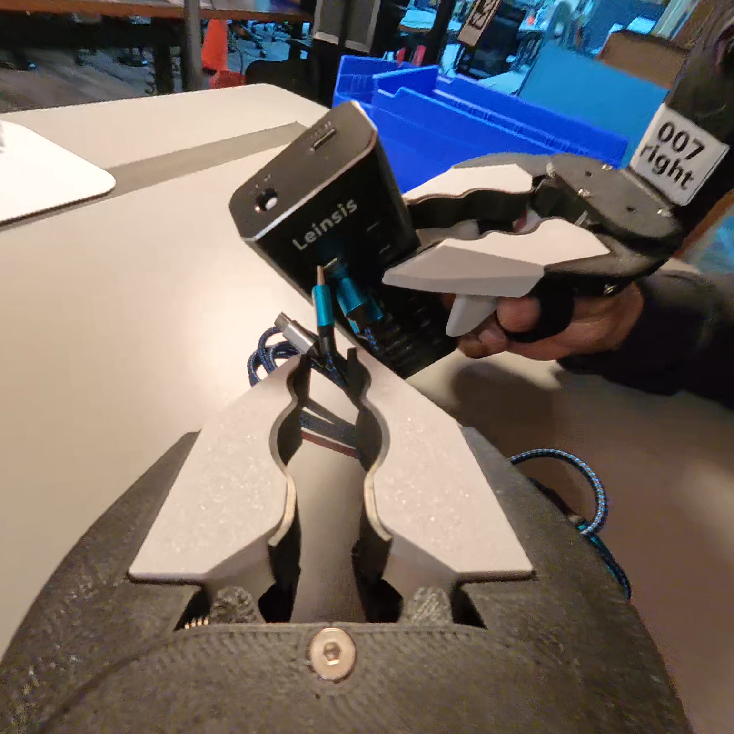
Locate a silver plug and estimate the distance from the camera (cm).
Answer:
(294, 331), 14.9 cm

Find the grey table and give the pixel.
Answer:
(72, 333)

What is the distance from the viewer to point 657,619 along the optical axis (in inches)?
8.02

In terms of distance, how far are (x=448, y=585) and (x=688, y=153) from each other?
0.766 ft

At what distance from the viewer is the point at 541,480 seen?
0.247 metres

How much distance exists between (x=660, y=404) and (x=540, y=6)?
269.65 inches

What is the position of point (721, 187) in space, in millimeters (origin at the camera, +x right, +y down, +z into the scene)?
(164, -82, 203)

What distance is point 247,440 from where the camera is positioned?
0.291ft

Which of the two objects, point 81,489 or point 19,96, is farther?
point 19,96

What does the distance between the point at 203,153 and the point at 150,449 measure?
1.294 ft

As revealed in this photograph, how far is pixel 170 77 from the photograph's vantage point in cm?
199.5

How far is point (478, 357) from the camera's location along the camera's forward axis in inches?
10.60

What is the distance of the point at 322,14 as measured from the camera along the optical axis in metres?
1.598

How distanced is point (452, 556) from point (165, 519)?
0.175ft

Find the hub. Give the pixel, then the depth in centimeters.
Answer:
(334, 195), 12.0 centimeters

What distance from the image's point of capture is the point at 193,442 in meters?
0.087

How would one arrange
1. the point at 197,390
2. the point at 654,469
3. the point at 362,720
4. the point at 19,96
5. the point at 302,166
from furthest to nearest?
the point at 19,96 → the point at 654,469 → the point at 197,390 → the point at 302,166 → the point at 362,720

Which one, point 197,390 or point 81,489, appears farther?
point 197,390

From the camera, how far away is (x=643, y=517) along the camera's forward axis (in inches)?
9.83

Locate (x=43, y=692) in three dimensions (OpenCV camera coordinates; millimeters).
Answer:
(-42, 43, 43)
